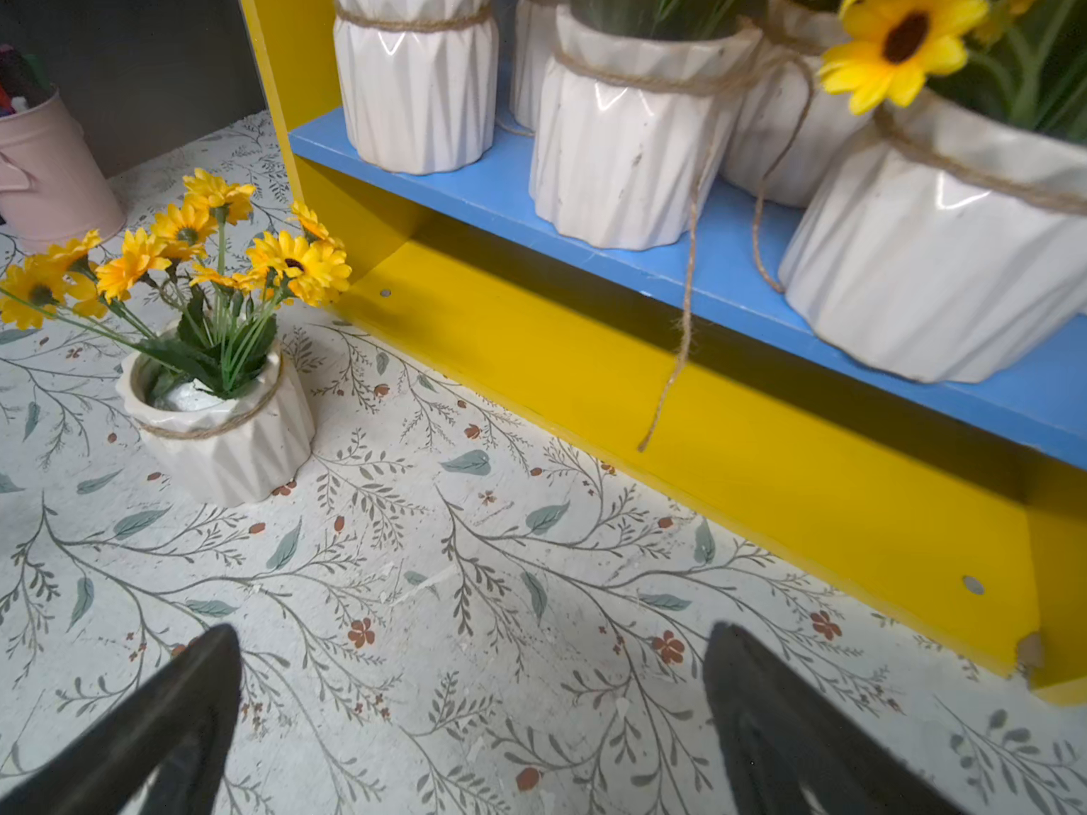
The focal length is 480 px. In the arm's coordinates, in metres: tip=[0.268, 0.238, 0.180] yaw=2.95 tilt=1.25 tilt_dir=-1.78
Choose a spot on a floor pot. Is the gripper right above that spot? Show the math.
Floor pot: pixel (627, 146)
Spot straight below the gripper: (470, 785)
Offset right in the picture ≈ 0.059 m
Offset up in the picture ≈ 0.177 m
Picture right, in the arm's axes = (cos(yaw), sin(yaw)) = (cos(2.95), sin(2.95)) = (-0.982, 0.190)
Picture up, in the arm's axes = (-sin(yaw), cos(yaw)) = (-0.190, -0.982)
Move = offset right * picture right + offset up * picture up = 0.059 * (-0.982, 0.190) + 0.177 * (-0.190, -0.982) = (-0.092, -0.163) m
New position = tip + move = (0.268, 0.238) + (-0.092, -0.163) = (0.176, 0.075) m
Length of the move = sqrt((-0.092)^2 + (-0.163)^2) = 0.187 m
Lined up (within 0.02 m)? 0.187 >= 0.02, so no
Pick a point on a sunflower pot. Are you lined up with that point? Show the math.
Sunflower pot: pixel (419, 78)
Spot straight below the gripper: (470, 785)
Offset right in the picture ≈ -0.036 m
Offset up in the picture ≈ 0.252 m
Picture right, in the arm's axes = (cos(yaw), sin(yaw)) = (cos(2.95), sin(2.95)) = (-0.982, 0.190)
Picture up, in the arm's axes = (-sin(yaw), cos(yaw)) = (-0.190, -0.982)
Move = offset right * picture right + offset up * picture up = -0.036 * (-0.982, 0.190) + 0.252 * (-0.190, -0.982) = (-0.013, -0.254) m
New position = tip + move = (0.268, 0.238) + (-0.013, -0.254) = (0.255, -0.016) m
Length of the move = sqrt((-0.013)^2 + (-0.254)^2) = 0.254 m
Lined up (within 0.02 m)? 0.254 >= 0.02, so no
